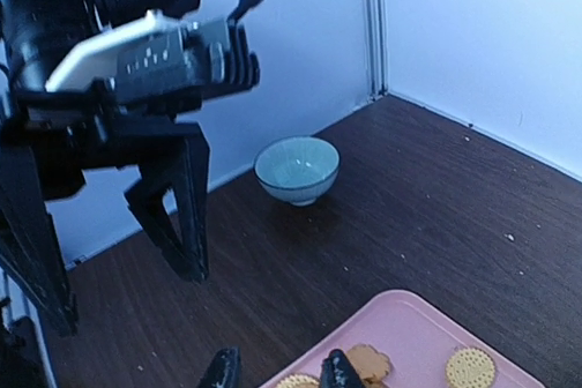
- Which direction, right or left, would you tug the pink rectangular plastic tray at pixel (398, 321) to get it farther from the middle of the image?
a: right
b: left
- a
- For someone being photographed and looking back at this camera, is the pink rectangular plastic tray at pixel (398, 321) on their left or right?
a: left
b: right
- a
